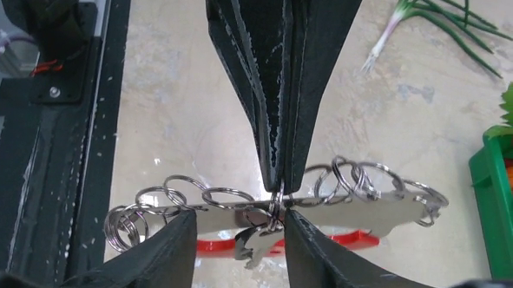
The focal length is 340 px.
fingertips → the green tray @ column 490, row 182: 400 millimetres
